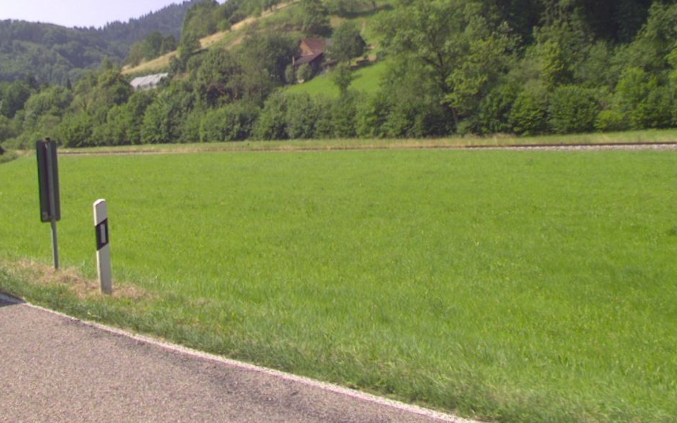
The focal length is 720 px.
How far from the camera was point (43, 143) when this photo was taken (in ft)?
27.9

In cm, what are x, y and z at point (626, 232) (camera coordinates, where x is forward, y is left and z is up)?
(2088, -753, -48)

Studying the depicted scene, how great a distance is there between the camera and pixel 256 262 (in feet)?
62.7

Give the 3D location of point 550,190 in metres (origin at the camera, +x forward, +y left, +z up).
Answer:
(32.13, -8.68, 0.93)

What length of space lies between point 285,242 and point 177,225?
7.07 m

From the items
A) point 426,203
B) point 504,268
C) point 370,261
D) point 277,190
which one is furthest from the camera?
point 277,190

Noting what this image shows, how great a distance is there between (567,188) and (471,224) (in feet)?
35.1

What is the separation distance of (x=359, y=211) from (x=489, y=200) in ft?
17.7

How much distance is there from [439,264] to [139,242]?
413 inches

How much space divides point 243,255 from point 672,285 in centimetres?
1051

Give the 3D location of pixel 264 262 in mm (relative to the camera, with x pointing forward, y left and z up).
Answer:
(18971, 1970, -1299)

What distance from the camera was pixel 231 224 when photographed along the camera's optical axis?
2687 centimetres

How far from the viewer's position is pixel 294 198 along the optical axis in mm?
32683

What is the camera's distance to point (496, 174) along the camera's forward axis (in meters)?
39.9

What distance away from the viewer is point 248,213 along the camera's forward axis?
3027cm

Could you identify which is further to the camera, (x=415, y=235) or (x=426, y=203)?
(x=426, y=203)

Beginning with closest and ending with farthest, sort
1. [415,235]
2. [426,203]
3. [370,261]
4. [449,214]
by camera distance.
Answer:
[370,261] < [415,235] < [449,214] < [426,203]

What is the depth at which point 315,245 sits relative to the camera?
21.9 m

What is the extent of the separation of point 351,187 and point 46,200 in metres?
28.9

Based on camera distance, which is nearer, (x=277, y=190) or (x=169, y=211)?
(x=169, y=211)

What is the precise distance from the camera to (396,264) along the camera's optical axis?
17.8 m

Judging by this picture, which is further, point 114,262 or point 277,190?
point 277,190

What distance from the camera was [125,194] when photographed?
135ft
